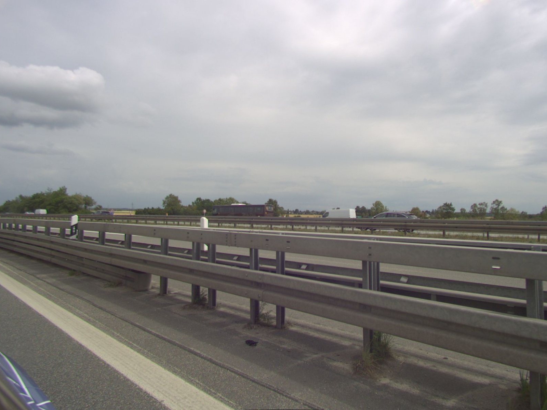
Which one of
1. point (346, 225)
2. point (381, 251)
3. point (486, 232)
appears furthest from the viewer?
point (346, 225)

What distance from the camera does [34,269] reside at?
9.09 metres

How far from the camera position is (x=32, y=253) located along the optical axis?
1054cm

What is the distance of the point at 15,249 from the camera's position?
11.6 meters

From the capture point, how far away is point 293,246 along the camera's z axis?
45.8ft

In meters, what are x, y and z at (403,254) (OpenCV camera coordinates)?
(4.27, 1.58, 11.01)

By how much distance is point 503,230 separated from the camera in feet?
50.3

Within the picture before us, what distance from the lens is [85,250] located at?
24.5 feet

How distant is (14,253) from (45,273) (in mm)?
5899

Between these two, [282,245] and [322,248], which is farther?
[282,245]

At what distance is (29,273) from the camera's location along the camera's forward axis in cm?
844

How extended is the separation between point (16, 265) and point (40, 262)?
623 millimetres

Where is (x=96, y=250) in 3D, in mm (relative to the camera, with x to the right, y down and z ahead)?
(-3425, 868, 6767)

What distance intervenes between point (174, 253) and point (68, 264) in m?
3.80

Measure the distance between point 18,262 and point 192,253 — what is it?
4.96 metres

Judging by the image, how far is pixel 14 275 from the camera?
27.0 ft

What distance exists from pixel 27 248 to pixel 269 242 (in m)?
8.81

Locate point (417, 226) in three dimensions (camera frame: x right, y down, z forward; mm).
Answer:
(7752, 1129, 17927)

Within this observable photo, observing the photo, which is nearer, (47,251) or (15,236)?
(47,251)

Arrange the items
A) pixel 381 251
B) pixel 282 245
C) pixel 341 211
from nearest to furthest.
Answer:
1. pixel 381 251
2. pixel 282 245
3. pixel 341 211

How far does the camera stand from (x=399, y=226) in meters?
18.5

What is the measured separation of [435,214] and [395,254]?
12943mm

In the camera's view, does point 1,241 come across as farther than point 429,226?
No
